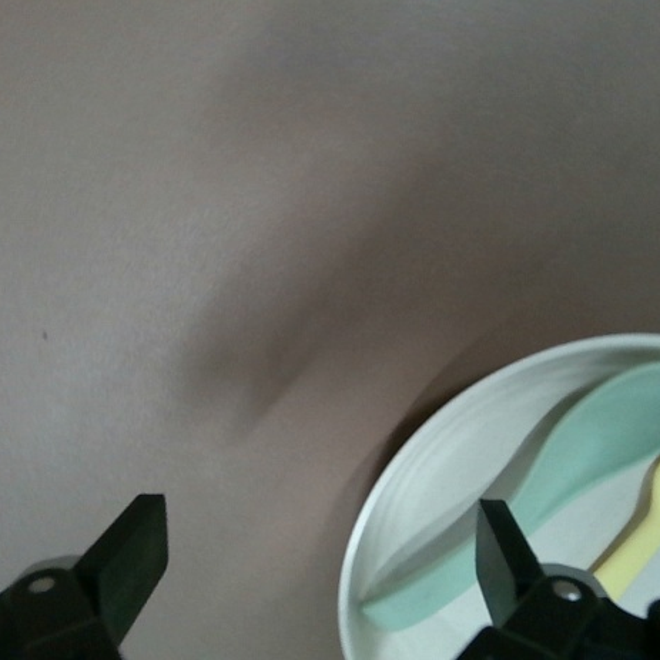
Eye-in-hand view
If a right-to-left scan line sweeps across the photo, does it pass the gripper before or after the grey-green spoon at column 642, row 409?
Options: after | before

after

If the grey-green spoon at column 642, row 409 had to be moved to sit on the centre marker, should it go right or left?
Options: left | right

left

